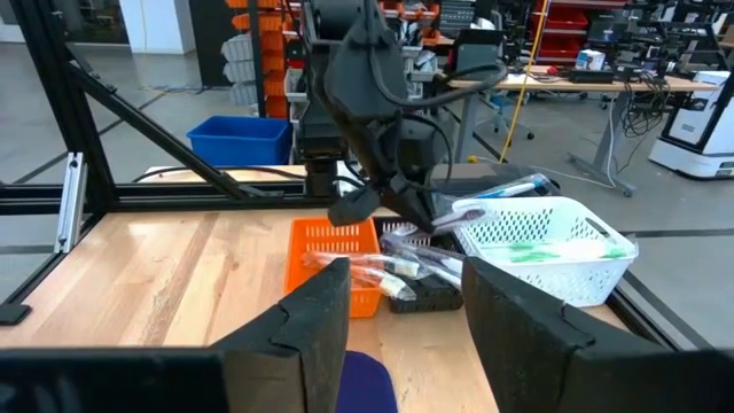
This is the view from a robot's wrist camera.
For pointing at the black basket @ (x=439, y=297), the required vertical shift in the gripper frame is down.
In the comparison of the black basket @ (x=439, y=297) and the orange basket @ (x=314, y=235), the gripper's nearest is the black basket.
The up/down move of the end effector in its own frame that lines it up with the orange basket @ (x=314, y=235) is 16.5 cm down.
